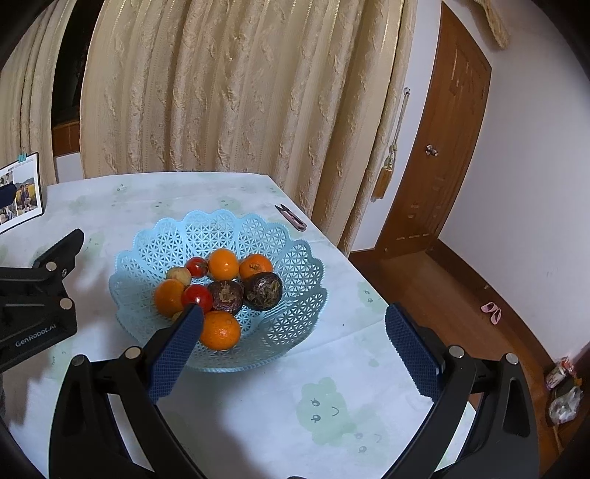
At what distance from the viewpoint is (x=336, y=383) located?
0.177 meters

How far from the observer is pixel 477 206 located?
1582 mm

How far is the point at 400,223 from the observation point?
156.2 centimetres

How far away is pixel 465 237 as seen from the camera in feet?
5.672

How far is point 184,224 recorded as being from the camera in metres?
0.265

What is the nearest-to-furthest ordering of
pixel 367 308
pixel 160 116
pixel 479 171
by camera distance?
pixel 367 308 < pixel 160 116 < pixel 479 171

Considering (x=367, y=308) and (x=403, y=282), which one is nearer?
(x=367, y=308)

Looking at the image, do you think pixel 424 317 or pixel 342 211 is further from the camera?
pixel 424 317

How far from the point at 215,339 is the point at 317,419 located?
10.9cm

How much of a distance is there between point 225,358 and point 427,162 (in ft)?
5.417

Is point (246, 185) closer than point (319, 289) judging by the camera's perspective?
No

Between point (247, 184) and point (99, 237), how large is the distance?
0.351 meters

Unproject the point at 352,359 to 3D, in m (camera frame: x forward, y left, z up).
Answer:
(0.202, -0.061, -0.120)

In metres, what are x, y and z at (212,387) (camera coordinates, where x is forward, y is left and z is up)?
(0.153, 0.067, -0.123)

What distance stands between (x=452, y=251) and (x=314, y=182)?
185.1 cm

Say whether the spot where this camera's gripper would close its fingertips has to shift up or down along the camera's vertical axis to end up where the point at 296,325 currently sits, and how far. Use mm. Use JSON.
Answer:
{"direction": "down", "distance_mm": 39}

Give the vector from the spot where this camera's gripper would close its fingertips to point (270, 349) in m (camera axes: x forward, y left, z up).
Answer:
(0.036, 0.018, -0.049)

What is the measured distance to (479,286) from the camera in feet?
5.215

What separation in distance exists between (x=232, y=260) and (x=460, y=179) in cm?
222.8

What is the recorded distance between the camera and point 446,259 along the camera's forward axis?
1.942 m

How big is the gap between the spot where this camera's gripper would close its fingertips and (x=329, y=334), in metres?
0.121

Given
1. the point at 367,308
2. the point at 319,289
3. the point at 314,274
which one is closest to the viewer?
the point at 319,289

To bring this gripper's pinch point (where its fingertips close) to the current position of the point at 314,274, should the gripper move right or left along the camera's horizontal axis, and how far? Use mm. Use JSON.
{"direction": "right", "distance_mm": 22}

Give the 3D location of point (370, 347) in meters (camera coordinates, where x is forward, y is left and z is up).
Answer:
(0.217, -0.085, -0.115)

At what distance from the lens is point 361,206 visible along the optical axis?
99.4cm

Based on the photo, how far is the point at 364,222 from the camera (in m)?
1.364

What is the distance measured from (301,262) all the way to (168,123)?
690 millimetres
